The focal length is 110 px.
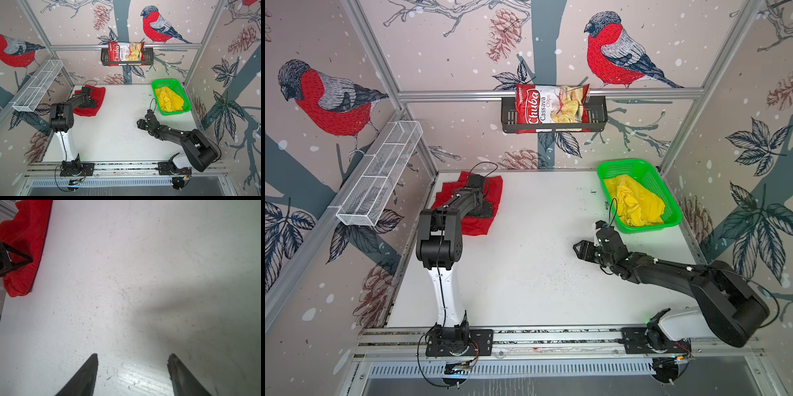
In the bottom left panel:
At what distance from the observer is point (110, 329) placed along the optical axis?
16.1 cm

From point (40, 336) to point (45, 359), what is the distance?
55 millimetres

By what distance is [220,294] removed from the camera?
0.099 meters

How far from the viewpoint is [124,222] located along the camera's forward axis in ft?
0.575

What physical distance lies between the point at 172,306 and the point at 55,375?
0.823 ft

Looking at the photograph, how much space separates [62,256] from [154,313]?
260mm

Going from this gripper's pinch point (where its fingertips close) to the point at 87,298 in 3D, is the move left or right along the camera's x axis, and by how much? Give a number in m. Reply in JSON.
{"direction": "left", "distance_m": 0.079}

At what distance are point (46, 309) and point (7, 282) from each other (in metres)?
0.230

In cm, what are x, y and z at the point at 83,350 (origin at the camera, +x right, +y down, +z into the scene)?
(-7.7, 8.1, 18.4)

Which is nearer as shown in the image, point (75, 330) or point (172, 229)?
point (172, 229)

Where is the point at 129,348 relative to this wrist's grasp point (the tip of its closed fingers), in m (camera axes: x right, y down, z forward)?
(-0.003, 0.011, 0.046)

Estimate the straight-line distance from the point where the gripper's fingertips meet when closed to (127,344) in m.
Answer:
0.049

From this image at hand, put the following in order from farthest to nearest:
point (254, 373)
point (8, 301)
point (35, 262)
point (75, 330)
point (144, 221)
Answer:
1. point (8, 301)
2. point (35, 262)
3. point (75, 330)
4. point (144, 221)
5. point (254, 373)

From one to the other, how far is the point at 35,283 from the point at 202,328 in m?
0.428

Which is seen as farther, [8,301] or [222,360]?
[8,301]

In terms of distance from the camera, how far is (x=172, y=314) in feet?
0.389

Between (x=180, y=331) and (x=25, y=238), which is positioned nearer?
(x=180, y=331)

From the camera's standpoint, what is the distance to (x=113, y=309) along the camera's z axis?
164mm

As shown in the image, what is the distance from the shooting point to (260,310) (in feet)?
0.277

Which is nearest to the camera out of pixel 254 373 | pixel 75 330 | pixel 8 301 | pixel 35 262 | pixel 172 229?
pixel 254 373

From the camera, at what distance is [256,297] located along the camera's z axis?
0.284 feet

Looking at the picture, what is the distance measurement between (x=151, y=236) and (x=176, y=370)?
0.470 feet

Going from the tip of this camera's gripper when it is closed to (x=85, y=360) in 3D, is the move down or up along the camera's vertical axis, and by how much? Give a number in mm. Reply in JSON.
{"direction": "down", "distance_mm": 44}

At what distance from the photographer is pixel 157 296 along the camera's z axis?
0.428 feet

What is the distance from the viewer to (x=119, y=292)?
0.531 ft

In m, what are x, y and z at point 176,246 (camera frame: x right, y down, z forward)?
(0.054, -0.057, 0.126)

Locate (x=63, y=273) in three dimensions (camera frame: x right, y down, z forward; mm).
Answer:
(-151, -52, 254)
